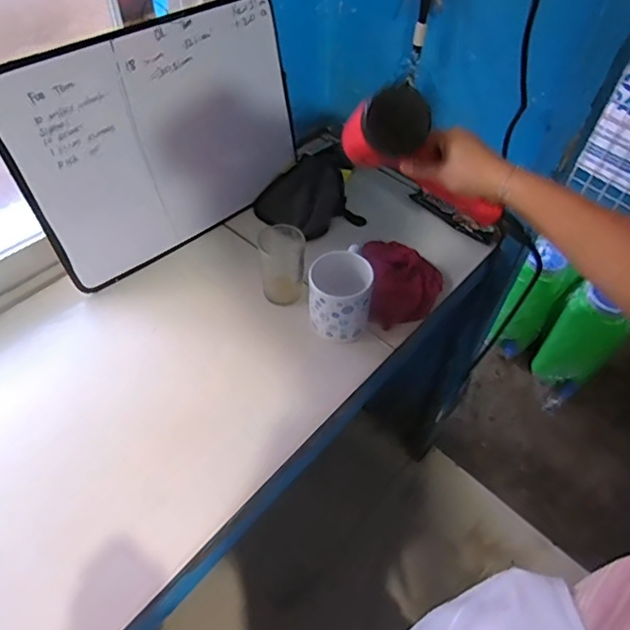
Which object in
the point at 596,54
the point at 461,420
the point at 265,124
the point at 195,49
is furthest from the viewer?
the point at 461,420

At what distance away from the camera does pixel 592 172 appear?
1559 mm

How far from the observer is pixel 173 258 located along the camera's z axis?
0.784 metres

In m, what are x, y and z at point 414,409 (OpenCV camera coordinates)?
(0.298, 0.280, 1.538)

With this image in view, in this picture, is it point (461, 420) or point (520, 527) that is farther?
point (461, 420)

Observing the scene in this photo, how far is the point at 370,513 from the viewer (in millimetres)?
1518

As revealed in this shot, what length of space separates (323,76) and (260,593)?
1188 mm

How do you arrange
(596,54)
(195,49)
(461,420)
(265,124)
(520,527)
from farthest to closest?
1. (461,420)
2. (520,527)
3. (265,124)
4. (195,49)
5. (596,54)

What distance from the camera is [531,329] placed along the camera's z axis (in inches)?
63.69

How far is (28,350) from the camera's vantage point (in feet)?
2.305

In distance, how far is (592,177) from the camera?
156.5 centimetres

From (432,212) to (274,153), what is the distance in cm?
27.7

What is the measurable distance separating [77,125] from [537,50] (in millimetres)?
572

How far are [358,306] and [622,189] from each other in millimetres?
1316

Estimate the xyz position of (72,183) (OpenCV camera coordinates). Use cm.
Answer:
(-29.4, -16.0, 63.8)

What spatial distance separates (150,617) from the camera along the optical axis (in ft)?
1.800

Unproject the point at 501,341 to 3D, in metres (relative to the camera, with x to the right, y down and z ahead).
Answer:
(0.639, 0.091, 1.735)

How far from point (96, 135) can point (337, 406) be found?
0.449 metres

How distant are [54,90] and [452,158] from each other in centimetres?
44.3

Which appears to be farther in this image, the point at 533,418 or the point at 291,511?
the point at 533,418

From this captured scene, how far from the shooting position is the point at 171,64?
2.117ft

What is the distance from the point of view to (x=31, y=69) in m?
0.554

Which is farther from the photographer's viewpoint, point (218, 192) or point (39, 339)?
point (218, 192)
